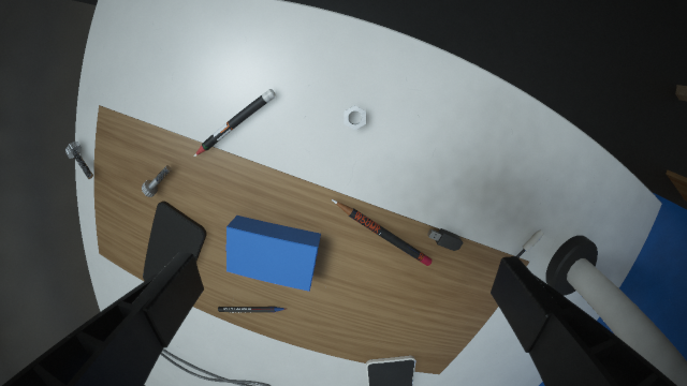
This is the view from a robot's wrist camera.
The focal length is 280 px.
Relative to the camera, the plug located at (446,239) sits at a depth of 0.268 metres.
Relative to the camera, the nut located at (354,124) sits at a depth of 0.239 metres.
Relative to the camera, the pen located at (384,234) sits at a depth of 0.272 metres.
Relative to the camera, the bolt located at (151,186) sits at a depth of 0.259 metres.
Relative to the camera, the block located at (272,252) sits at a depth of 0.259 metres.
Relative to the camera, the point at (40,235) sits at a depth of 0.315 metres.
